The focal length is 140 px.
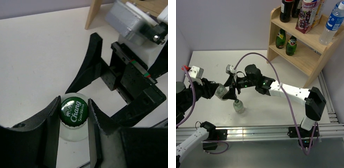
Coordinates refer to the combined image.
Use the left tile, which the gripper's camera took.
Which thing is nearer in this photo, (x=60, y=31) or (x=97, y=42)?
(x=97, y=42)

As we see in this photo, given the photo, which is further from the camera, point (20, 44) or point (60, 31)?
point (60, 31)

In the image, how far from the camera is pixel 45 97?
514 millimetres

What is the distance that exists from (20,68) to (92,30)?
39.9cm

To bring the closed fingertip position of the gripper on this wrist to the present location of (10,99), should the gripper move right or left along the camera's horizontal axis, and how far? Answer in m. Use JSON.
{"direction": "left", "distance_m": 0.257}

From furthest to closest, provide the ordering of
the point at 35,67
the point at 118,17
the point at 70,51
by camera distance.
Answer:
the point at 70,51, the point at 35,67, the point at 118,17

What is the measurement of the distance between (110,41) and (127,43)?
0.549 m

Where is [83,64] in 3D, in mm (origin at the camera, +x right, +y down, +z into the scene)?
(-1, -32, 228)

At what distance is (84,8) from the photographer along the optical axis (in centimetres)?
75.8

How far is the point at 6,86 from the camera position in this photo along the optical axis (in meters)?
0.502

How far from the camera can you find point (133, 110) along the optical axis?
0.173 meters

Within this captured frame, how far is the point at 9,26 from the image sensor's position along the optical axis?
0.617m

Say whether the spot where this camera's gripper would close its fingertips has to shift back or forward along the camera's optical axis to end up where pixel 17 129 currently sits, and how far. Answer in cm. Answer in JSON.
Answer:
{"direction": "back", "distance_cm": 11.7}

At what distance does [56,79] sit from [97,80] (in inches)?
6.81

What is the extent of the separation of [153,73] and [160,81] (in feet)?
1.709

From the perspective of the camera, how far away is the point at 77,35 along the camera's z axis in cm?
66.9

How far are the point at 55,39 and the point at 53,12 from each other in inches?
7.13

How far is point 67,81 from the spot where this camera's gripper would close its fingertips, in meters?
0.413

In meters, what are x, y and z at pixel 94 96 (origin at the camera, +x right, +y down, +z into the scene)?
(0.041, 0.049, 0.553)

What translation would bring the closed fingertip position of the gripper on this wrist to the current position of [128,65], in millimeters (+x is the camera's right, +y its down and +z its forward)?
(66, -42, 28)

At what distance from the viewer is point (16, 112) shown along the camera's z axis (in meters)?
0.471

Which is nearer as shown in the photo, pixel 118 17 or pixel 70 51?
pixel 118 17

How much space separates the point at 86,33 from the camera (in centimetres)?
68.6

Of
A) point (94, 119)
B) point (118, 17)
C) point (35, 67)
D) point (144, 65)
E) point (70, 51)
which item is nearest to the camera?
point (94, 119)

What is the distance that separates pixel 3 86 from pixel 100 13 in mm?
622

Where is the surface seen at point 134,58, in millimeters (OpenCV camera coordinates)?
(65, -32, 177)

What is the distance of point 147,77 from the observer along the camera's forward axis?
163mm
